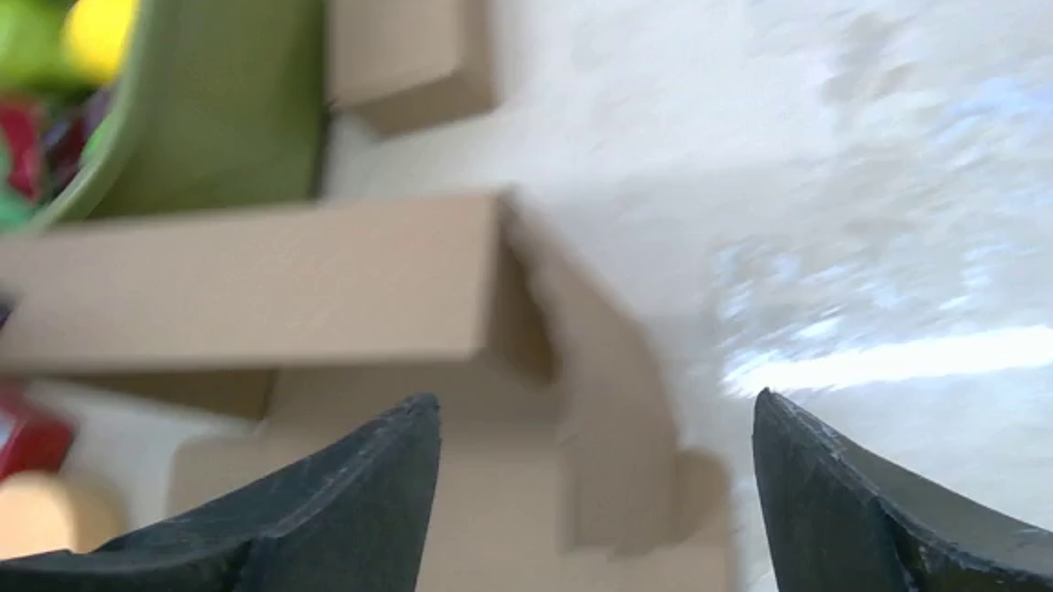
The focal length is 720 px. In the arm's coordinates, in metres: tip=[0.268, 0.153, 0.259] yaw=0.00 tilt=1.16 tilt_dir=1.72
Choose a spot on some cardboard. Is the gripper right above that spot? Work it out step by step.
Cardboard: pixel (408, 19)
Spot straight below the gripper: (752, 471)
Error right in the image ≈ -0.184 m
Error up in the image ≈ 0.271 m
Image right, in the arm's axes = (cos(yaw), sin(yaw)) = (cos(0.00), sin(0.00)) = (1.000, 0.000)
Image up, in the arm's axes = (-sin(yaw), cos(yaw)) = (0.000, 1.000)
Move = error right * image right + error up * image up = -0.184 * (1.000, 0.000) + 0.271 * (0.000, 1.000) = (-0.184, 0.271) m
Target = tip + move = (0.268, 0.153) + (-0.184, 0.271) = (0.084, 0.424) m
Length of the move = sqrt((-0.184)^2 + 0.271^2) = 0.328 m
Lined up (within 0.02 m)? 0.328 >= 0.02, so no
